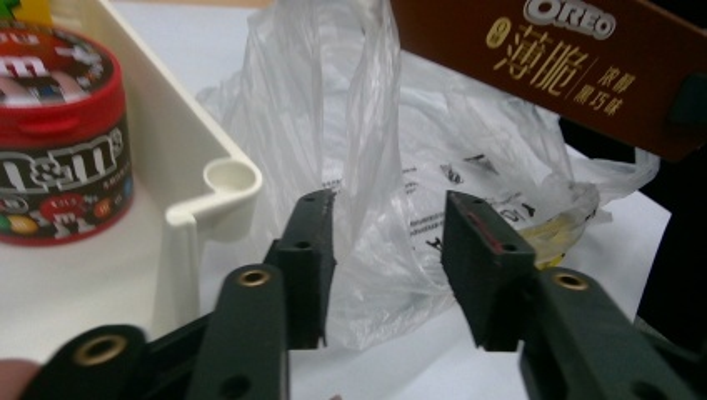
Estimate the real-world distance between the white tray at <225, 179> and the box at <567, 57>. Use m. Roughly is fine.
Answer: ~0.15 metres
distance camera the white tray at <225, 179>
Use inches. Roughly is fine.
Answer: ~5 inches
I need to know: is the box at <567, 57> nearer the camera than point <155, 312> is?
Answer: No
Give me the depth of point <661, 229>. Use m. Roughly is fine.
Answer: ~0.38 metres
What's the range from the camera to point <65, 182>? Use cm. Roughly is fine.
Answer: ~14 centimetres
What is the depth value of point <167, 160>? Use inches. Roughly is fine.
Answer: ~6 inches
